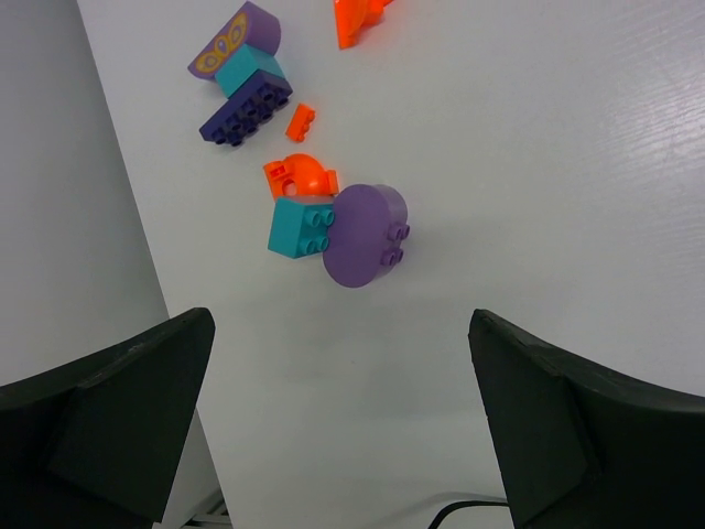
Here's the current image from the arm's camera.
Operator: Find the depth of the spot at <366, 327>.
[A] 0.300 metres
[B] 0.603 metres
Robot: [A]
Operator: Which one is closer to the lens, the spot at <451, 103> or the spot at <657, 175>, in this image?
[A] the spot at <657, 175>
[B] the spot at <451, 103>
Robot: [A]
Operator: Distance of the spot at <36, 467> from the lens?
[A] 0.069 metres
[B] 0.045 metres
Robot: [A]
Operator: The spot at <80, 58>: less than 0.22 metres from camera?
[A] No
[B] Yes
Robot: [A]
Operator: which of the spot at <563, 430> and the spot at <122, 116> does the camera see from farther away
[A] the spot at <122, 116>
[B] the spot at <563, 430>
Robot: [A]
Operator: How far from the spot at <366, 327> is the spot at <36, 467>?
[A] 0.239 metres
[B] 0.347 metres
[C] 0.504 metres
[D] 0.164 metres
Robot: [A]
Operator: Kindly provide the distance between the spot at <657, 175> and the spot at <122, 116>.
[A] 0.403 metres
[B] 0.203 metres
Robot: [A]
